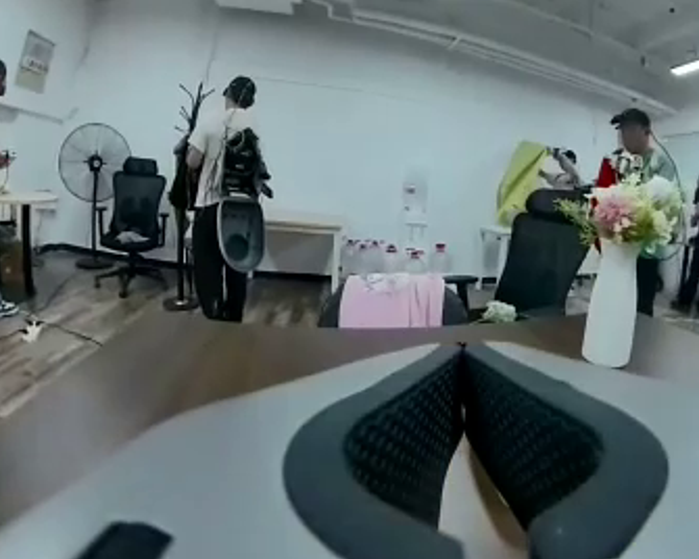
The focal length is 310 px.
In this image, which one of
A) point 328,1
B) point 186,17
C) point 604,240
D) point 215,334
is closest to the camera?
point 604,240

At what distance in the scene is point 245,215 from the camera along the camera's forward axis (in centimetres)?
191.0

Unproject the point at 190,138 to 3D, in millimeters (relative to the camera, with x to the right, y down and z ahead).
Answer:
(-1002, -777, 1806)

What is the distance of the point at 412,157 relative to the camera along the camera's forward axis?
3.097 m

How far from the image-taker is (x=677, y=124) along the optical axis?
2540 millimetres

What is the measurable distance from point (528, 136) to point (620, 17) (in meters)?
2.146

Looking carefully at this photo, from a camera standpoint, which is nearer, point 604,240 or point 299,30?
point 604,240

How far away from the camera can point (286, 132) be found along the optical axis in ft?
10.045

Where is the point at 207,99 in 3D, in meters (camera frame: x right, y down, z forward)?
(-1.582, -1.734, 2.981)

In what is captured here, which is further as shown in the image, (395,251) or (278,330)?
(395,251)

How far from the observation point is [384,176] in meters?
3.141

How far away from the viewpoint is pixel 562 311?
1.142 meters

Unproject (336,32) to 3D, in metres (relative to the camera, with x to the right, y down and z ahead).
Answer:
(-0.306, -2.576, 2.789)

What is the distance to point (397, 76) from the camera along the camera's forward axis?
2897mm

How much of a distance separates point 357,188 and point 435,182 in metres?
0.824

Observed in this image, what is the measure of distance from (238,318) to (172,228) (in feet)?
5.291

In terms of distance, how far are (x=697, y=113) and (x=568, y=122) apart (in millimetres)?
2141

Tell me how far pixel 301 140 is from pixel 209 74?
1253mm

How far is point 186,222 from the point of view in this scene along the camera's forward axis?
8.470 ft

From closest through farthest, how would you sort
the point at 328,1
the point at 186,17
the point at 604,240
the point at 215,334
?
the point at 604,240
the point at 215,334
the point at 328,1
the point at 186,17

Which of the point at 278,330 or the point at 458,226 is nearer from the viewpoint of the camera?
the point at 278,330

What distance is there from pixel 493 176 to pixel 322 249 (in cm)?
204.6

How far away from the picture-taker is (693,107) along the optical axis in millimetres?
2210
